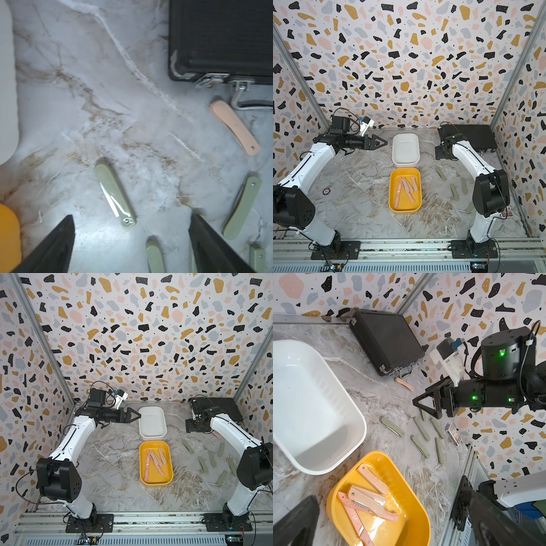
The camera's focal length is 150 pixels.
(1) How far left/right must the TCP travel to sit in line with the yellow box at x=415, y=512? No need to be exact.
Solution: 55 mm right
(2) Compute the distance along the gripper's forward axis from the finger tips to the yellow box at x=415, y=512. No need to be exact.
Solution: Approximately 177 mm
